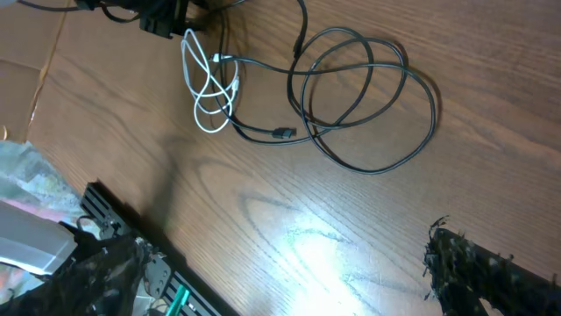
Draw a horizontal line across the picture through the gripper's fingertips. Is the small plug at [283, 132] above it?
yes
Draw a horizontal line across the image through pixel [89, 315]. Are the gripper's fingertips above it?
yes
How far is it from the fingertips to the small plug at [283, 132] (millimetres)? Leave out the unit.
336
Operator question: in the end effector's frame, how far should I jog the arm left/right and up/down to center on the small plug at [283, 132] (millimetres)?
right 6, down 71
